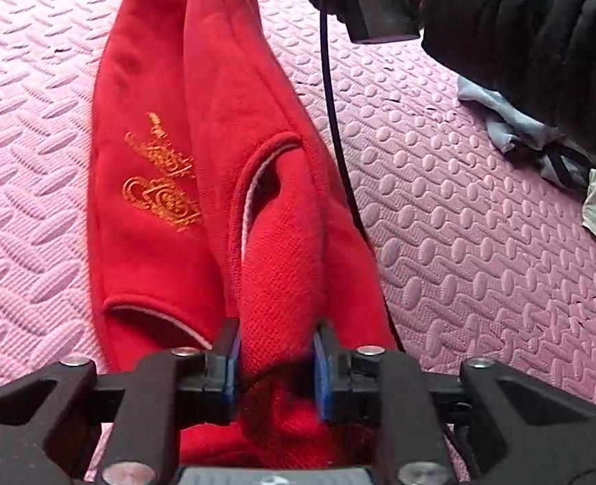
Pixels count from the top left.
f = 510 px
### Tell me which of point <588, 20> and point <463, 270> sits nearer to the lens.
point <588, 20>

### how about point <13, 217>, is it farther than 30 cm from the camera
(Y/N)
N

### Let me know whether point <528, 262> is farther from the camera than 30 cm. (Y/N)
Y

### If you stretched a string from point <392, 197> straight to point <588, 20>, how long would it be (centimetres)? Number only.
23.2

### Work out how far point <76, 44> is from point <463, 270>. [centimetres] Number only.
37.5

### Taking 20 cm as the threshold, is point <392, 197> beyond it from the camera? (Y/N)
Y

